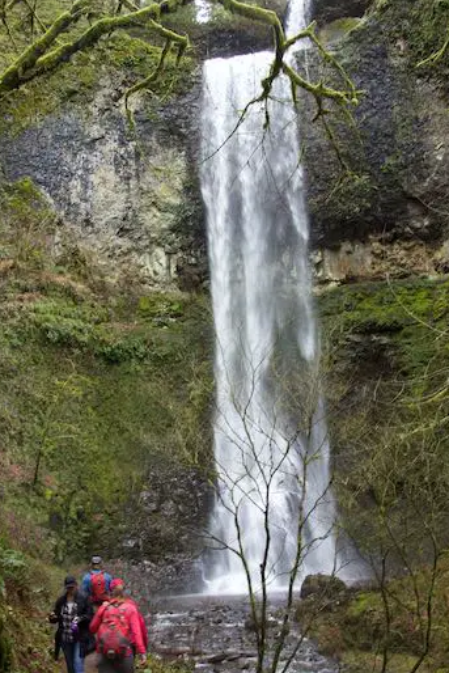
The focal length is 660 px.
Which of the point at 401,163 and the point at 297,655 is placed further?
the point at 401,163

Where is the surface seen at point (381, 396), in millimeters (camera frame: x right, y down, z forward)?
(4063, 1537, 17271)

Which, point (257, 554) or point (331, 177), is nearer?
point (257, 554)

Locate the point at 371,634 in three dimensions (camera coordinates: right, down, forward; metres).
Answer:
(2.17, 4.42, 9.96)

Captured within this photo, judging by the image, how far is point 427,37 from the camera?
19.4 meters

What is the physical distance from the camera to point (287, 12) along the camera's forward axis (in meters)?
24.2

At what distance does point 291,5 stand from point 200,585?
20245 mm

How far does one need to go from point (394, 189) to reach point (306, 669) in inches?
561

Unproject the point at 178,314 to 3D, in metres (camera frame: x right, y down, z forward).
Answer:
(-1.43, -0.68, 20.45)

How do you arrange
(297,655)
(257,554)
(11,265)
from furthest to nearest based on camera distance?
(11,265)
(257,554)
(297,655)

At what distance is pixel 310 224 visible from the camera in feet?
67.4

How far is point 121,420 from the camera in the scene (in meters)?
17.0

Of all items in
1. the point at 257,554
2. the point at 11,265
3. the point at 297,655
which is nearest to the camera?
the point at 297,655

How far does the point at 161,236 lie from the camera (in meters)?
21.3

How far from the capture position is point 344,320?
60.7ft

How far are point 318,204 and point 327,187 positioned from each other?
0.68m

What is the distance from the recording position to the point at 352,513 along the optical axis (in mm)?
14705

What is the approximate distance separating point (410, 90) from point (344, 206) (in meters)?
3.85

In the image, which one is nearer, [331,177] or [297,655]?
[297,655]

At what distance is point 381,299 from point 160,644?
11.8m

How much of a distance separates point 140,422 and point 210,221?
7.32 meters

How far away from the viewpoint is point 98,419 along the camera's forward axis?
16.7 meters

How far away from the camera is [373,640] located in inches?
387
